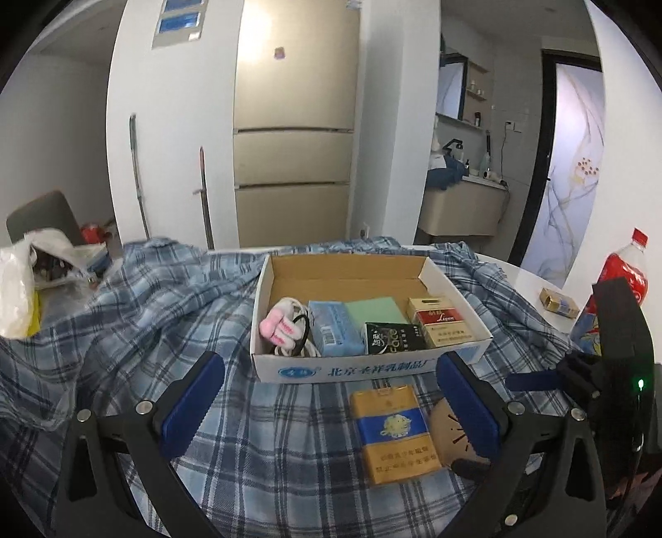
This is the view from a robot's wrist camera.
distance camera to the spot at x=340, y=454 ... 162 millimetres
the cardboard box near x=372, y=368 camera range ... 214 millimetres
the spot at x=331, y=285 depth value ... 360 millimetres
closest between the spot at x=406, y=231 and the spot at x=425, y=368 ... the spot at x=425, y=368
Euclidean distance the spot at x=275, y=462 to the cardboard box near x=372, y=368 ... 116 millimetres
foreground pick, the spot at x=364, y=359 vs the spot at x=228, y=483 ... the spot at x=228, y=483
